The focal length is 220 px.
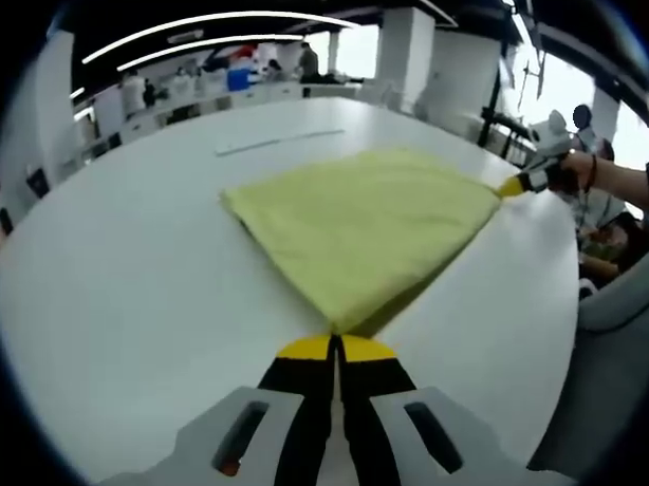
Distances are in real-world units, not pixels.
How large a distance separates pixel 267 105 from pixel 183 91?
4.949ft

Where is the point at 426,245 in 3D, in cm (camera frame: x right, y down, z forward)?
(9.5, 0.3, 19.3)

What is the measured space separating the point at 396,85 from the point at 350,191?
4384 mm

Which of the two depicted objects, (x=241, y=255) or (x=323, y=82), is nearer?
(x=241, y=255)

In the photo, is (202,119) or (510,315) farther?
(202,119)

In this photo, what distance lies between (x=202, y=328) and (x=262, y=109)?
0.826m

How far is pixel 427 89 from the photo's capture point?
3420mm

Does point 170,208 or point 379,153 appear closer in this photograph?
point 170,208

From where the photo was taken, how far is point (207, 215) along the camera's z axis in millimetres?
227

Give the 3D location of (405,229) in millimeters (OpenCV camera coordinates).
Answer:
(78, -13, 206)

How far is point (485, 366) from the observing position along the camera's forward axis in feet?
0.364

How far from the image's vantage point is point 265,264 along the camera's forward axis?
7.05 inches

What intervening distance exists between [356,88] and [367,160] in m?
2.623

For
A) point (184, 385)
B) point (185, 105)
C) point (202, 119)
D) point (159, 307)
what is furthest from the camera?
point (185, 105)

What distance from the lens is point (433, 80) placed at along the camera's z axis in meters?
3.332

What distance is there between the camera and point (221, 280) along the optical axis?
165 mm

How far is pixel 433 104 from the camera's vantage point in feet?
11.893

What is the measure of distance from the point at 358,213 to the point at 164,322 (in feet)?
0.663

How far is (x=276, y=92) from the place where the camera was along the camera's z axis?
1.920 m

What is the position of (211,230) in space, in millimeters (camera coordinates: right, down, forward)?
(-115, -12, 208)

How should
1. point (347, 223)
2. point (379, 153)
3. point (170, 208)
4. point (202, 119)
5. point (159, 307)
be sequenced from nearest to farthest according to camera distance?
1. point (159, 307)
2. point (347, 223)
3. point (170, 208)
4. point (379, 153)
5. point (202, 119)

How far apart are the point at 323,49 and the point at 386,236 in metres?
6.465

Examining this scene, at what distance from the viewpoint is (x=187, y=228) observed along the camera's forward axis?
20.9cm
